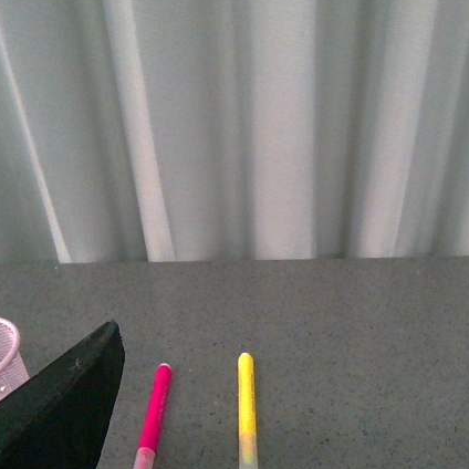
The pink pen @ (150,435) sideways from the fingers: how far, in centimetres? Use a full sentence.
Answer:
The TCP must translate sideways to align with the pink pen @ (150,435), by 10.4 centimetres left.
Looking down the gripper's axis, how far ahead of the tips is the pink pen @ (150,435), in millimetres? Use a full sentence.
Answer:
Along where the gripper points, the separation between its tips and the pink pen @ (150,435) is 169 millimetres.
